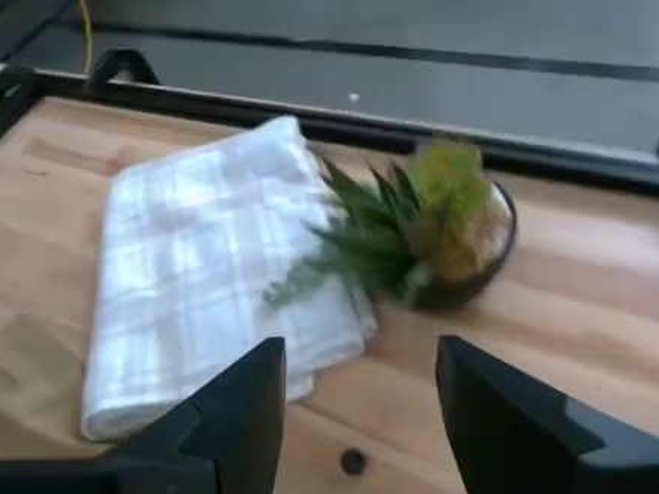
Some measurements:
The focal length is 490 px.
In this image, the cloth near (x=212, y=209) sits on the gripper's left.
The separation between the fingertips and the tiny dark ball near (x=352, y=458) measures 20.3cm.
